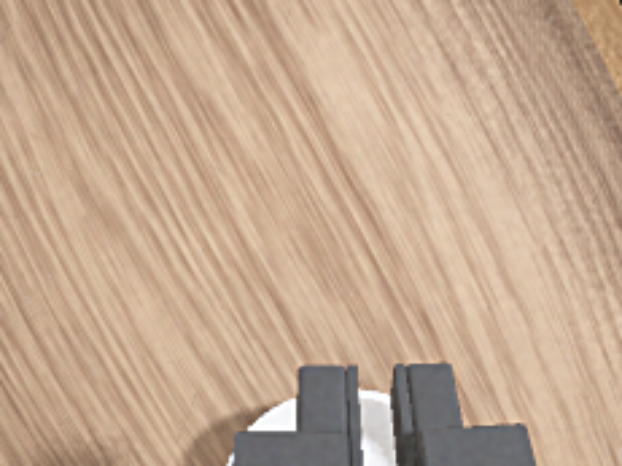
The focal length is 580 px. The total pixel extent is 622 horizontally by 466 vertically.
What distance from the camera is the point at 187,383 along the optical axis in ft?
0.804

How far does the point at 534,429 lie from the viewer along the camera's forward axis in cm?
23.0

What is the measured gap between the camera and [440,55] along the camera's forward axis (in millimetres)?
220

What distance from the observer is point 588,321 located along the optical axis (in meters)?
0.223

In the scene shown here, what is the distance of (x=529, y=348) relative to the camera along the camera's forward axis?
227 millimetres

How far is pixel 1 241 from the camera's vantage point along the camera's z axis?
24.9cm
